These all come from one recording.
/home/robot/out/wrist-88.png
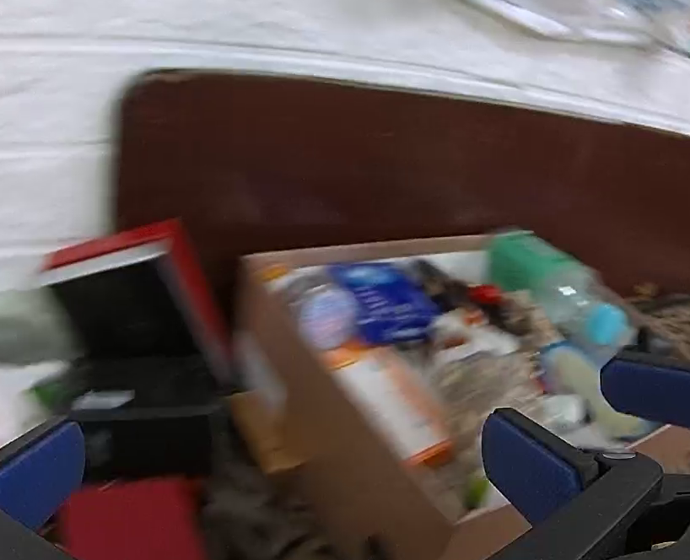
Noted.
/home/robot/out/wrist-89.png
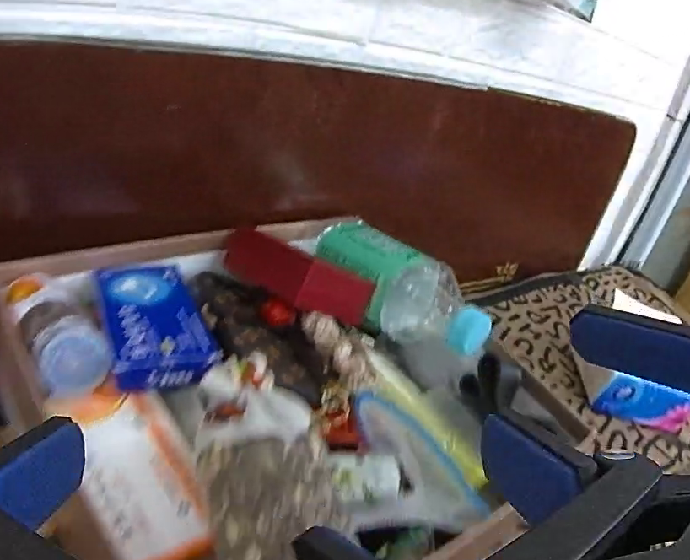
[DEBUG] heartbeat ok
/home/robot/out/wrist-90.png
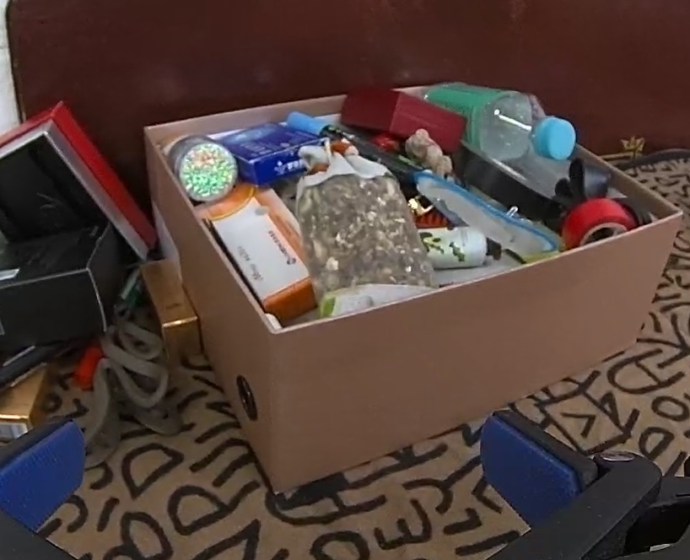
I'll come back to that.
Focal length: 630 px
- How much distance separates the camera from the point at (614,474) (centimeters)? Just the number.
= 9.1
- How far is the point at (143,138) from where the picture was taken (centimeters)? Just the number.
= 47.8
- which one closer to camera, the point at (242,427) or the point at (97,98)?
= point at (242,427)
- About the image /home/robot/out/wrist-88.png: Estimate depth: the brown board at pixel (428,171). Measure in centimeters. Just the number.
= 53.3
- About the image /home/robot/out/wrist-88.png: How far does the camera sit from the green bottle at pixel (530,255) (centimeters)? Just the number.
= 53.2
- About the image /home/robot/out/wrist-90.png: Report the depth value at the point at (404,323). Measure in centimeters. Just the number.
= 30.1
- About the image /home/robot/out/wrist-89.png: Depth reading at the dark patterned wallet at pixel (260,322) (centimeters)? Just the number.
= 39.4
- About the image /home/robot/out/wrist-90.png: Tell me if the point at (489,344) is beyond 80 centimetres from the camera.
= No
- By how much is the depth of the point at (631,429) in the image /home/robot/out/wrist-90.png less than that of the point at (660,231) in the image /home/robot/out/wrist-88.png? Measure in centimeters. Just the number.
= 36.3
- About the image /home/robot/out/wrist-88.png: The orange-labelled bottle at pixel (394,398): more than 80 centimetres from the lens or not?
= No
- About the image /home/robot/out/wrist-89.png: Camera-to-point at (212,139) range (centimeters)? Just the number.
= 40.5
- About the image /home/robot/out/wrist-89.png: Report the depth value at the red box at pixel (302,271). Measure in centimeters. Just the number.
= 39.7
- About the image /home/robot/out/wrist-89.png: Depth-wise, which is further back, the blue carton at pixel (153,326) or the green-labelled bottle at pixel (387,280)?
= green-labelled bottle
